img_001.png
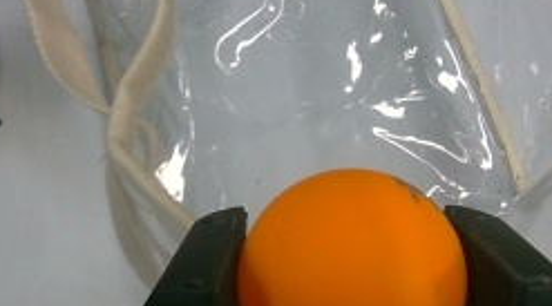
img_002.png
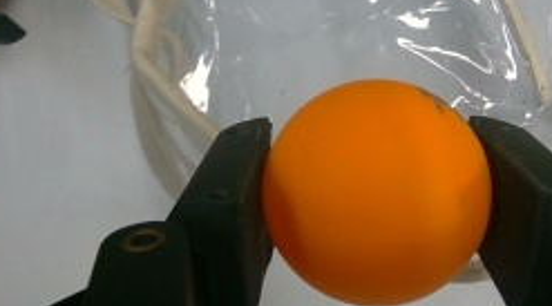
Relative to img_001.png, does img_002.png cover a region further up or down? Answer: down
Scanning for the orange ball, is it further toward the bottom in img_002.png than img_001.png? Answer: no
